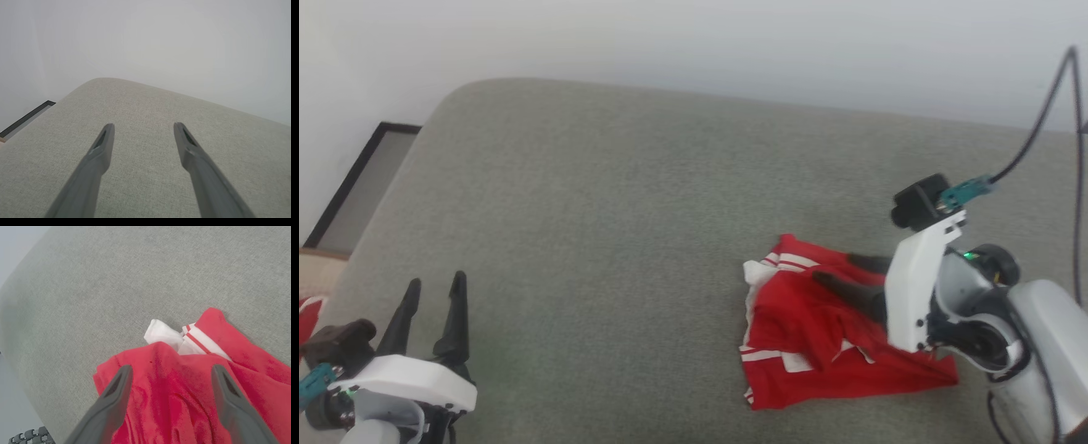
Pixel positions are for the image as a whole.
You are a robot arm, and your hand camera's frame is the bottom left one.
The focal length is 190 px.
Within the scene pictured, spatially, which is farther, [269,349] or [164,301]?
[164,301]

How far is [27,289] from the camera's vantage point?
1.360 ft

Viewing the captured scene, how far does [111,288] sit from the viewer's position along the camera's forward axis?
0.988ft

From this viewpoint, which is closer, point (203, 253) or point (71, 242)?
point (203, 253)

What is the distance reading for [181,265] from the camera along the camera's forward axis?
0.857 feet

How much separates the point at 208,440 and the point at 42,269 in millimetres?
433

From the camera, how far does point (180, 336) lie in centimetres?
19.4

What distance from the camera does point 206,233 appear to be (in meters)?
0.266

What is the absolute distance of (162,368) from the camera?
15.2 centimetres

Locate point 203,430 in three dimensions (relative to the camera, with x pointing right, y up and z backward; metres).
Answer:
(0.041, -0.068, -0.132)

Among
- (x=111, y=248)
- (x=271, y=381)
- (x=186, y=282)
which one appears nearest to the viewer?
(x=271, y=381)

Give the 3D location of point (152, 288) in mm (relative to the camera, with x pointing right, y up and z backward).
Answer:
(11, 64, -267)

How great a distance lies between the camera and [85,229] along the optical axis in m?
0.406

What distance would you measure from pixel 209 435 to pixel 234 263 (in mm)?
198

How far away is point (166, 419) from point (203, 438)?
2.9cm

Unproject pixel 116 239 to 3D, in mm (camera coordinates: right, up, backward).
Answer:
(-49, 167, -344)

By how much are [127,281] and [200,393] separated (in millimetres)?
206

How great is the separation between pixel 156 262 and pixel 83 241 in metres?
0.189

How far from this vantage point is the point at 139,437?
14.4 cm

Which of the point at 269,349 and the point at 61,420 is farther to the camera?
the point at 61,420

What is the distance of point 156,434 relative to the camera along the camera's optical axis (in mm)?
133

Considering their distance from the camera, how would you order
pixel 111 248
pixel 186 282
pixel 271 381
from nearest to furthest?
pixel 271 381 → pixel 186 282 → pixel 111 248

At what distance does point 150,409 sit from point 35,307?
33.7 centimetres
